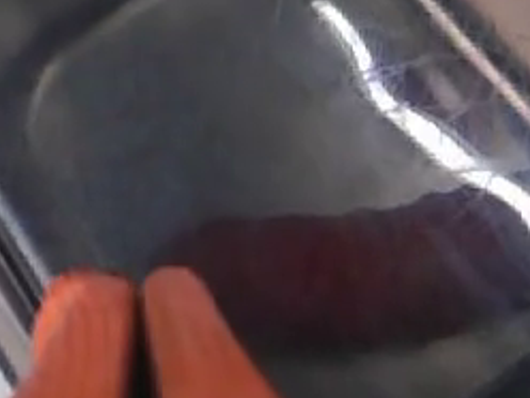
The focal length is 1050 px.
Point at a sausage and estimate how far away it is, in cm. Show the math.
Location: (385, 257)
Endpoints: (344, 214), (362, 352)
Apparent size = sqrt((362 - 344)^2 + (352 - 214)^2) = 139 px
True size ≈ 3.0 cm
Depth = focal length * true size / apparent size = 1050 * 3.0 / 139 = 22.7 cm
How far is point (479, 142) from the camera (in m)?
0.240
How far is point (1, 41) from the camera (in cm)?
25.0
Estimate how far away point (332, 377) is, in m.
0.225
